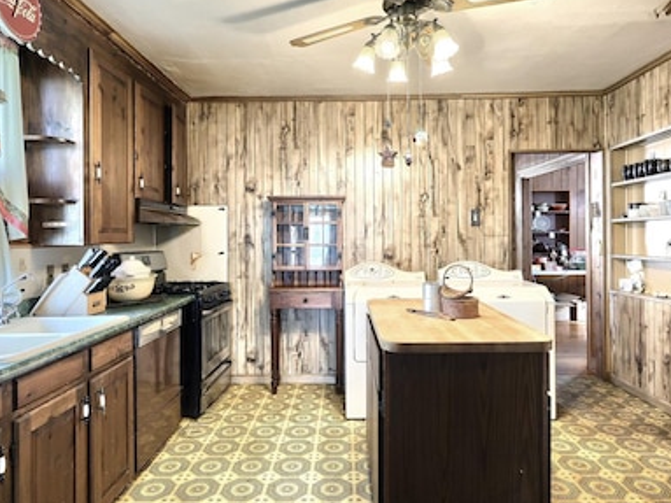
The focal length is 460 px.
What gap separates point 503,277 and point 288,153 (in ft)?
7.23

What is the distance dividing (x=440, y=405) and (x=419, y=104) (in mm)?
3114

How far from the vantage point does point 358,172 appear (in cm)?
422

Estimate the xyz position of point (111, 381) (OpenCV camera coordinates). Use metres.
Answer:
(-1.07, 0.62, 2.27)

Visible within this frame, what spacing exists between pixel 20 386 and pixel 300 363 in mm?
2808

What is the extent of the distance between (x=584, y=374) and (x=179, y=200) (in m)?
3.98

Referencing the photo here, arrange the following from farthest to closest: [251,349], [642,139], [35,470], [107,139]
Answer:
[251,349]
[642,139]
[107,139]
[35,470]

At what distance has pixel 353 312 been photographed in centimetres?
344

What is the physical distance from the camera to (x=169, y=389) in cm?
304

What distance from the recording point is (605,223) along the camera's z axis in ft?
13.1

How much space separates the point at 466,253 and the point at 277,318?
1.79 metres

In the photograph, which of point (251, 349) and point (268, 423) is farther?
point (251, 349)

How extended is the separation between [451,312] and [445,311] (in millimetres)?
34

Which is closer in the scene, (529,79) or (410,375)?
(410,375)

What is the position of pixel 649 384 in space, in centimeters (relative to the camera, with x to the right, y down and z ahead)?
(242, 102, 353)

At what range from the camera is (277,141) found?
13.9 ft

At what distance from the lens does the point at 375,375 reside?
2.16 m

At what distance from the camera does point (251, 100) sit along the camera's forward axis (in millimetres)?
4211

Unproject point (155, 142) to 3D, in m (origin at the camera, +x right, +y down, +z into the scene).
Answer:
(-1.40, -0.85, 3.62)

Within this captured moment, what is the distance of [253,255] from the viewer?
4.27 metres

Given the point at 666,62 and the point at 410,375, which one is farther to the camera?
the point at 666,62

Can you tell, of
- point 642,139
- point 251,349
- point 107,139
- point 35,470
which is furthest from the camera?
point 251,349

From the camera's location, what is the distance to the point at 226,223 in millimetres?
4228
